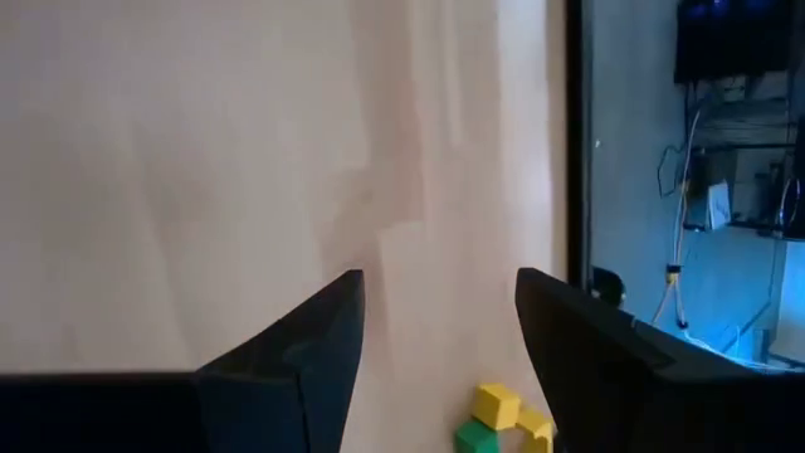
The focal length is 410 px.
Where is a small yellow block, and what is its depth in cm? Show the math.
Location: (496, 404)
Edges: (473, 403), (518, 409)
Span in the image = sqrt((518 - 473)^2 + (409 - 403)^2) = 45 px
Physical span ≈ 4.2 cm
Depth = focal length * physical span / span in the image = 410 * 4.2 / 45 = 38.3 cm
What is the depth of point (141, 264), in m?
0.221
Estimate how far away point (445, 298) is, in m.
0.357
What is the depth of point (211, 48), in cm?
22.8
